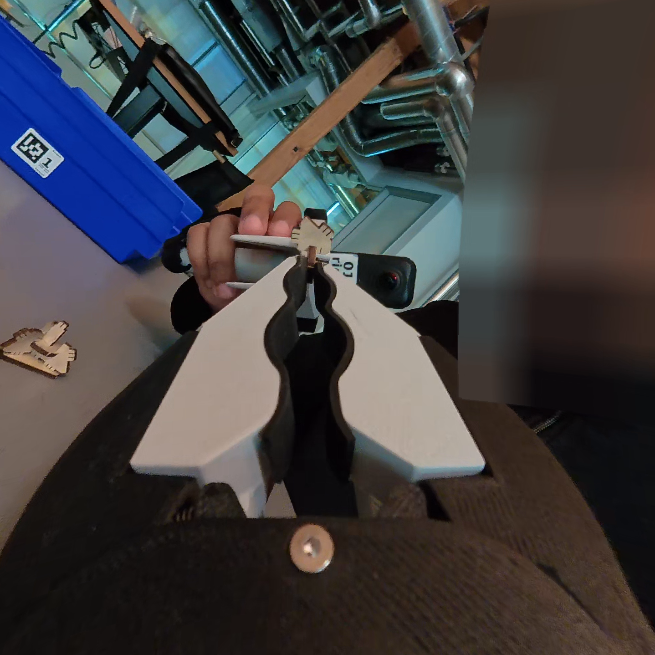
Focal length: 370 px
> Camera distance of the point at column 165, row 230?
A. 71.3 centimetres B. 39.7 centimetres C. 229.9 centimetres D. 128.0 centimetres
B
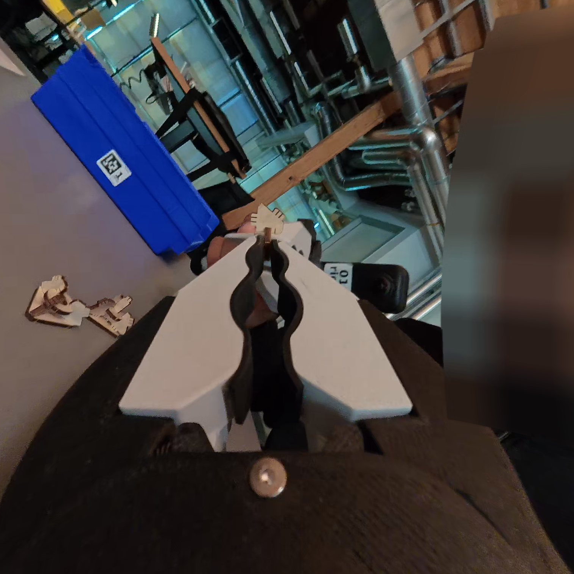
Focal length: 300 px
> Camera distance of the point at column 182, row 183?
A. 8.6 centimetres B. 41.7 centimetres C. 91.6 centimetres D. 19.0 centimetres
B
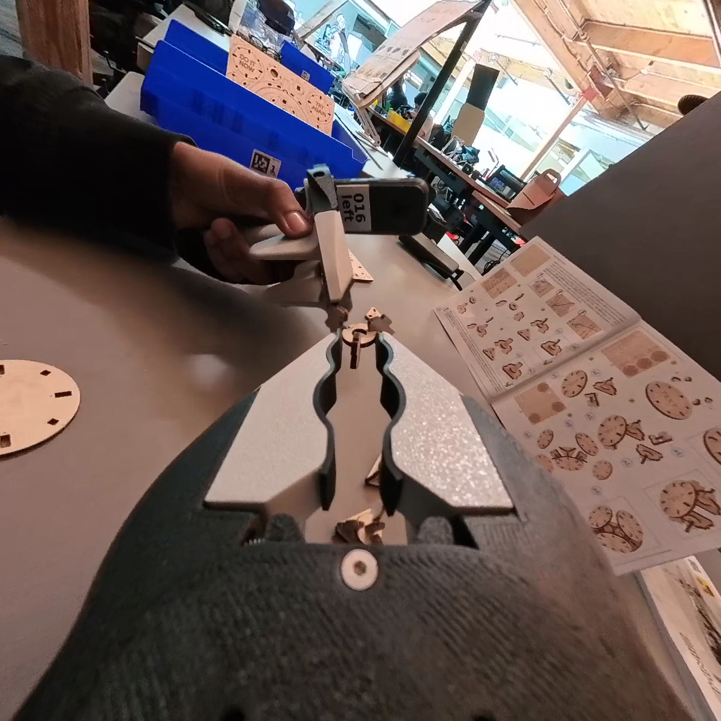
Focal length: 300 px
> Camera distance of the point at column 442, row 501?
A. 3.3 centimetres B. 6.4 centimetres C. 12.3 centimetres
B
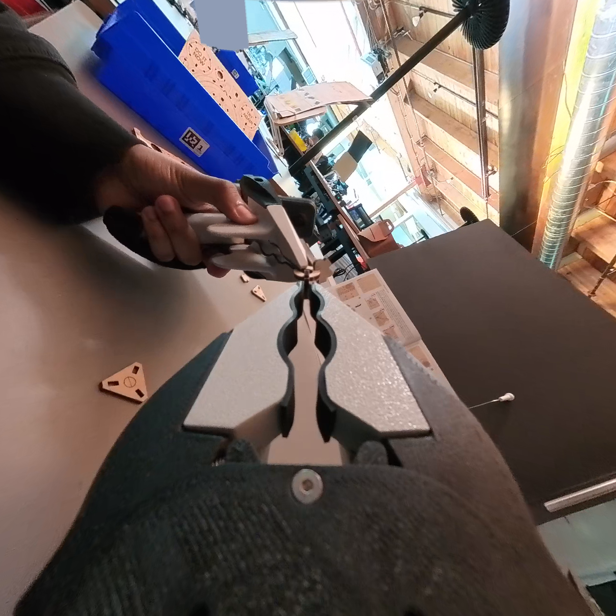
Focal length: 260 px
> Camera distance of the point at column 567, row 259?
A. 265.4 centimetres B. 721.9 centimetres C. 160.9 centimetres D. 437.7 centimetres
D
